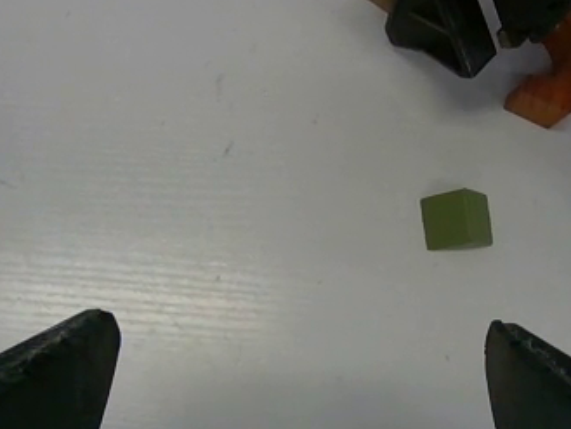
- Going left to right through the image, is the arch the first of the arch and the olive green cube @ (455, 219) you would count?
- no
- If you packed items into a bag while scanning the picture left to right, would the olive green cube @ (455, 219) go in after the arch?
- no
